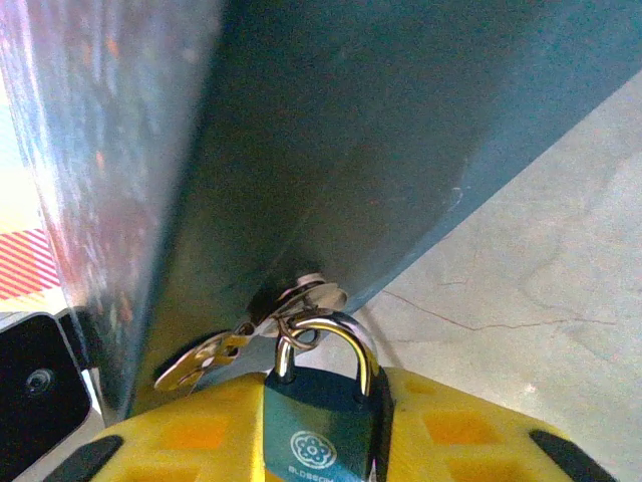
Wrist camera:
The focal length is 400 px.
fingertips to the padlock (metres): 0.013
